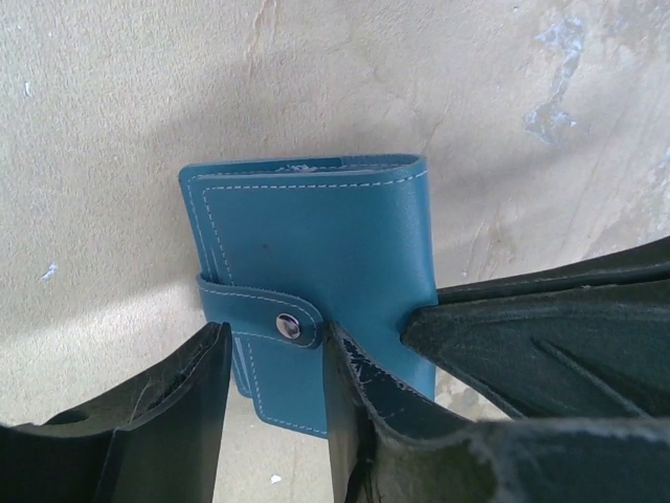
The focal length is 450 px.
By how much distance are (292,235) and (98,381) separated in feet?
0.333

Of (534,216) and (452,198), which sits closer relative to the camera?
(452,198)

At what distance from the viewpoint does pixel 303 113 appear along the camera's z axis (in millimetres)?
170

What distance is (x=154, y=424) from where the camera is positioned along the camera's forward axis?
6.5cm

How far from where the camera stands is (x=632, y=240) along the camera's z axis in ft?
0.999

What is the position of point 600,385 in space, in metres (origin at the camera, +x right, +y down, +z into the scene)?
(0.071, 0.036, 0.126)

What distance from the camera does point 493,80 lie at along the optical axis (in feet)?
0.682

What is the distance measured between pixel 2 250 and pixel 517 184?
227mm

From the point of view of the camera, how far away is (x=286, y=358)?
0.153m

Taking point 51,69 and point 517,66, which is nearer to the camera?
point 51,69

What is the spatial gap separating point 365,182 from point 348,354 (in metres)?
0.045

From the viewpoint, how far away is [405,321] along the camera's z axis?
0.454 ft

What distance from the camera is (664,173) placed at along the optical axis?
29.5cm

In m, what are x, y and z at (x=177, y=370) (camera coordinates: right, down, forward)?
(-0.034, 0.026, 0.094)

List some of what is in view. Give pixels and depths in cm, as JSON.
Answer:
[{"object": "round snap", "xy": [290, 327], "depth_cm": 14.2}]

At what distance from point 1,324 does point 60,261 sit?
0.029 meters

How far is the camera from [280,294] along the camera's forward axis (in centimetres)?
14.1

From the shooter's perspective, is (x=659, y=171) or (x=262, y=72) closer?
(x=262, y=72)
